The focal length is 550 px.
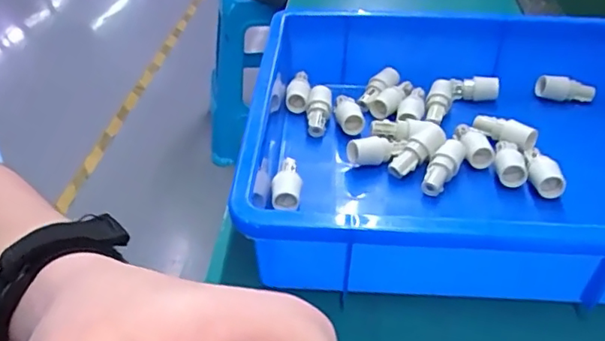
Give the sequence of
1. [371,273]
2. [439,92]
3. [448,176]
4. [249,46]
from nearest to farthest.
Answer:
[371,273] < [448,176] < [439,92] < [249,46]

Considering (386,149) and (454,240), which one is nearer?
(454,240)

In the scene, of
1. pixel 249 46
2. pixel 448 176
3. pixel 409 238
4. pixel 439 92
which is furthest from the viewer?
pixel 249 46

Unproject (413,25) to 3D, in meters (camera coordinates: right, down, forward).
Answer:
(0.107, -0.138, 0.531)

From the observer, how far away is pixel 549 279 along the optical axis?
0.322m

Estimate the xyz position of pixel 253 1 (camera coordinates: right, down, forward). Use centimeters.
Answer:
(-12.5, -42.8, 140.3)

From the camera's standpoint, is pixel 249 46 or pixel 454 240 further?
pixel 249 46

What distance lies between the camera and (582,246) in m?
0.298

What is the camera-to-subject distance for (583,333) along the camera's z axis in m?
0.347

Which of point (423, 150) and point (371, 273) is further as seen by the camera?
point (423, 150)

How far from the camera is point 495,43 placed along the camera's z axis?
52.6 centimetres

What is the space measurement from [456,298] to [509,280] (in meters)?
0.040

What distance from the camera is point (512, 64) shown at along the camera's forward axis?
0.543 m

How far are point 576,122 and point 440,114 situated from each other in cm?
14.3

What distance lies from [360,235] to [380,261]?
0.027 m

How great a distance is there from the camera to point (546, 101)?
53.9 cm

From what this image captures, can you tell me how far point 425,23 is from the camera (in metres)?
0.525

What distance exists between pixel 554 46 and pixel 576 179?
0.128m

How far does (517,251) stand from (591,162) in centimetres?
28.3

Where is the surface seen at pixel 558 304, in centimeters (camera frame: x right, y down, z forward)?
(16.3, 8.5, 35.4)

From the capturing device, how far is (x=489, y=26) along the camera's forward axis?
0.507 meters

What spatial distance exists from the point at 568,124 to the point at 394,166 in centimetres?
21.4

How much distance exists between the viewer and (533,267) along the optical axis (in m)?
0.309
